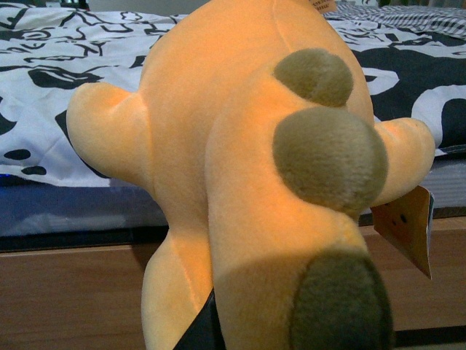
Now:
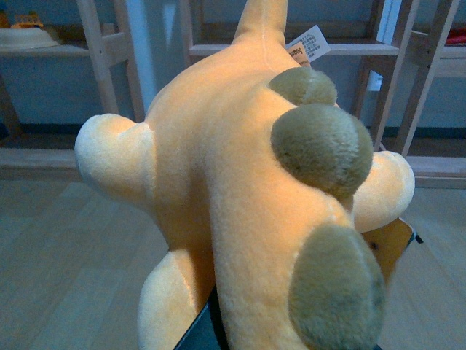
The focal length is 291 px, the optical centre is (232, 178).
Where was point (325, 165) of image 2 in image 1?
moved
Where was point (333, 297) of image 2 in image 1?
on the gripper
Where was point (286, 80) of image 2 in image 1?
moved
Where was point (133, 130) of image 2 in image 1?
moved
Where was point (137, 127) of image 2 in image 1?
moved
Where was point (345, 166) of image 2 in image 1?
moved
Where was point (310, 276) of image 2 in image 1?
on the gripper
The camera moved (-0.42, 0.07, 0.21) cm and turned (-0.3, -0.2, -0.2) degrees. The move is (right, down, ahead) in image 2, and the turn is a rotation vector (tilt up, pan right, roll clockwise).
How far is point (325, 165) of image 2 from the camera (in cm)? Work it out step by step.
In image 1: it moved, so can't triangulate
Estimated depth ~ 5.8 cm
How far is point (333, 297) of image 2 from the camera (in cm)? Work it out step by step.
In image 1: it moves with the camera, so can't triangulate
Estimated depth ~ 4.7 cm
